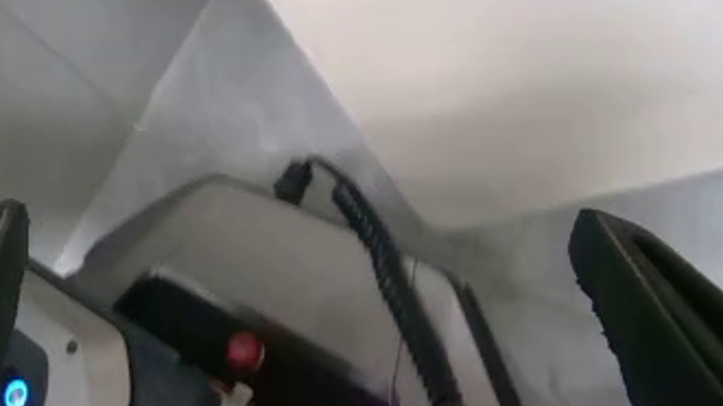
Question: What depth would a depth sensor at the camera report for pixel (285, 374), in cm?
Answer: 59.6

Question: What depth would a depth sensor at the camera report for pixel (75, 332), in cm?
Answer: 36.1

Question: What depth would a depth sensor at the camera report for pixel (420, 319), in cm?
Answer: 58.8

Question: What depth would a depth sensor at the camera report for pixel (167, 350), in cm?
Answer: 35.9

